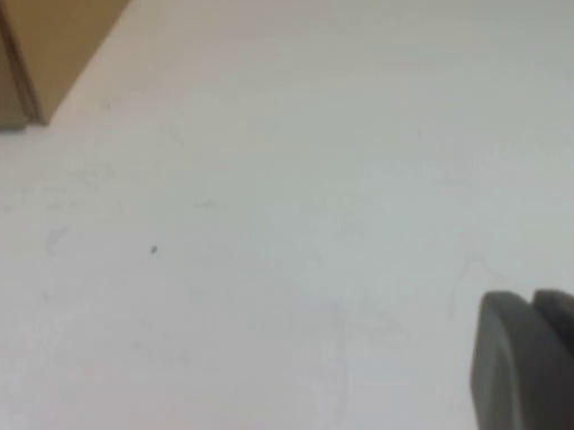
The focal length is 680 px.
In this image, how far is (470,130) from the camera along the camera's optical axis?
452mm

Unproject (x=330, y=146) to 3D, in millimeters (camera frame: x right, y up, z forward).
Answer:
(29, 45, 445)

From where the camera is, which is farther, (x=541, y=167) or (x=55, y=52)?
(x=55, y=52)

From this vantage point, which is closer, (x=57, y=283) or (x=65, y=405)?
(x=65, y=405)

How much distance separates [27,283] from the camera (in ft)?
1.15

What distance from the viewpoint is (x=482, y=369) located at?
0.372 ft

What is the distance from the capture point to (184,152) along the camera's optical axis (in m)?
0.45

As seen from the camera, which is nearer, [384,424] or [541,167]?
[384,424]

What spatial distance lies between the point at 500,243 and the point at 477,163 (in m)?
0.08

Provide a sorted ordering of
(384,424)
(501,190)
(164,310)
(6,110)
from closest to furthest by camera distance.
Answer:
(384,424), (164,310), (501,190), (6,110)

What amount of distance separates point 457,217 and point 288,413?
15.8 centimetres

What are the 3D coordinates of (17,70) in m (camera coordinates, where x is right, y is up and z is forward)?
(-0.183, 0.099, 0.459)

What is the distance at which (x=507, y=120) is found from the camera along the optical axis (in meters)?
0.46

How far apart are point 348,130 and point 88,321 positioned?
22.1 cm

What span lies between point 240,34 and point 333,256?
0.32m

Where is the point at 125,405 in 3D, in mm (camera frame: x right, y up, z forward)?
(-68, -80, 284)

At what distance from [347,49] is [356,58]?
0.02 metres

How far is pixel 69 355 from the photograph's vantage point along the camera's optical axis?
0.31 meters

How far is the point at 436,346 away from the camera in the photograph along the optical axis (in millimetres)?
302

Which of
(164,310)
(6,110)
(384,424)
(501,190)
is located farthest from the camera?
(6,110)

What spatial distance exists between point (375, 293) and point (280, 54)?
30.1cm

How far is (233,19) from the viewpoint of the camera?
64.3cm

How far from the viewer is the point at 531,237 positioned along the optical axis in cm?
35.9
